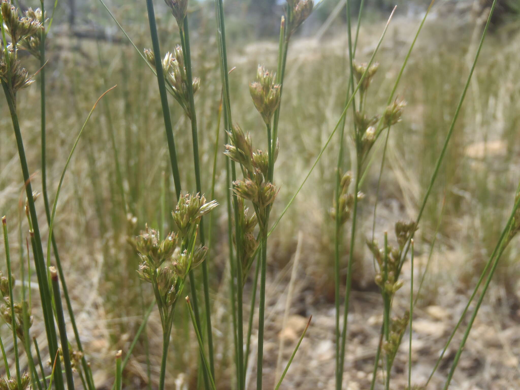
the flower bud seen at [362, 71] z distance from camera - 14.3 cm
the seed head seen at [265, 93] distance from the slender stem seen at [199, 186] - 2.8 cm
depth to the slender stem seen at [199, 186] - 12.5 cm
depth of the flower cluster seen at [391, 259] - 14.9 cm
the flower cluster seen at [391, 259] ↔ the flower bud seen at [362, 71] distance - 5.2 cm
farther from lens, point [267, 168] or point [404, 236] - Point [404, 236]
the seed head seen at [265, 93] distance from viewpoint - 11.1 cm
